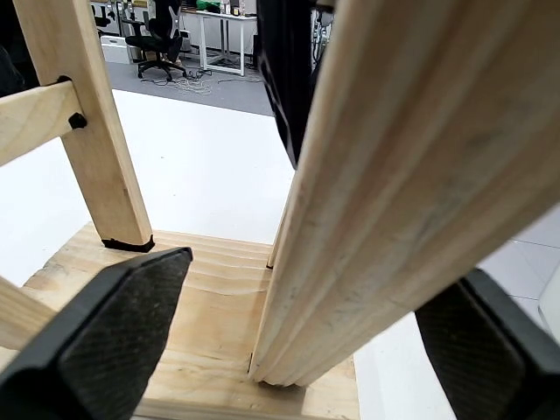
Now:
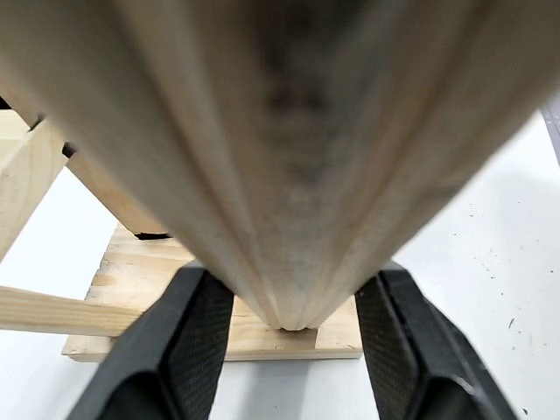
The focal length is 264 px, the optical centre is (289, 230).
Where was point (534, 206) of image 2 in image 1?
hidden
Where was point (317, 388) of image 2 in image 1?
out of view
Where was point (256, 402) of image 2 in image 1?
out of view
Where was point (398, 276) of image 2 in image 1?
on the gripper
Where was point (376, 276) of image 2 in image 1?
on the gripper
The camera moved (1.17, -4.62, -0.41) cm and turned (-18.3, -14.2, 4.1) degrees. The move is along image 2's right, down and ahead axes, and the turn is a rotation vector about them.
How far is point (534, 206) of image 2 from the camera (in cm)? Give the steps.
Same point in image 1: hidden, so can't triangulate
Depth ≈ 24.9 cm
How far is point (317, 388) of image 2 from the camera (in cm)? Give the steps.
Same point in image 1: out of view, so can't triangulate
Depth ≈ 19.0 cm
